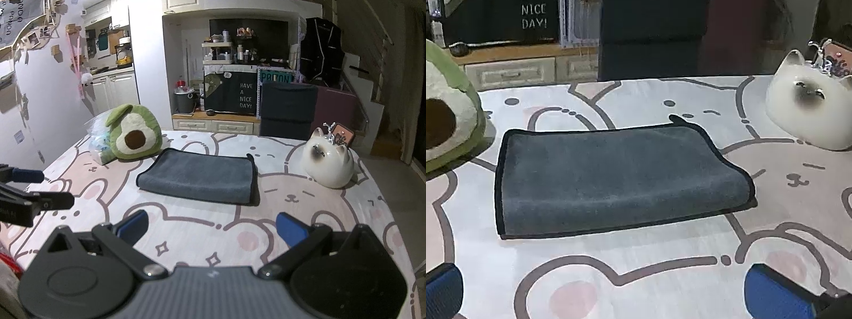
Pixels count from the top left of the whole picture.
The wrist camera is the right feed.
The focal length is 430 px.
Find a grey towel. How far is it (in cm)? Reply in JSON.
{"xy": [619, 180], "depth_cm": 52.0}
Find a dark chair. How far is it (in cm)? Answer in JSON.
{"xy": [654, 20], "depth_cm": 132.6}
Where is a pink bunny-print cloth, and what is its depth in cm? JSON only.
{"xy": [582, 283], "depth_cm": 40.8}
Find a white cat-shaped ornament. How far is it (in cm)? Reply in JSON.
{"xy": [817, 106], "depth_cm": 59.0}
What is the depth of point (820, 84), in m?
0.589
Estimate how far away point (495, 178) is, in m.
0.506
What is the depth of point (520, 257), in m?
0.430
